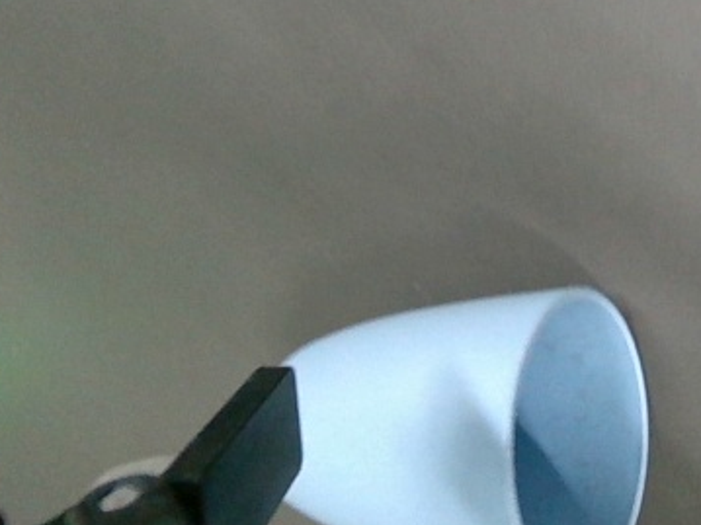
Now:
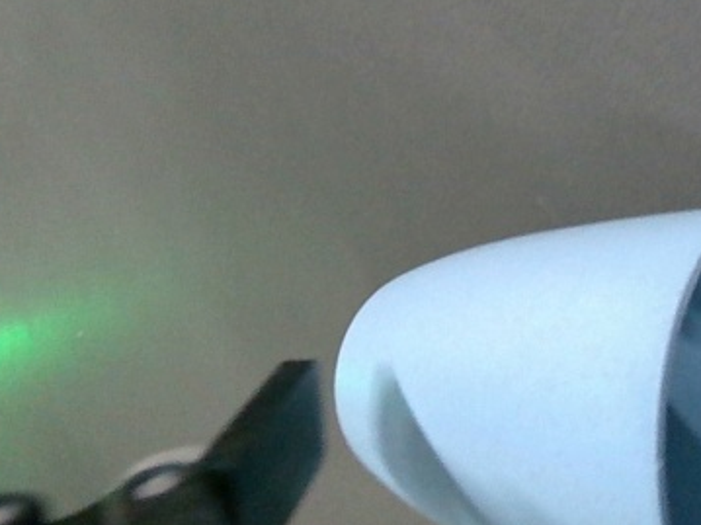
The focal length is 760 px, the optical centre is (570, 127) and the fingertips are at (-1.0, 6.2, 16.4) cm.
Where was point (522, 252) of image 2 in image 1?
[405, 325]
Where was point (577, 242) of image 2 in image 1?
[445, 317]
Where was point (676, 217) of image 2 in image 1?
[519, 297]
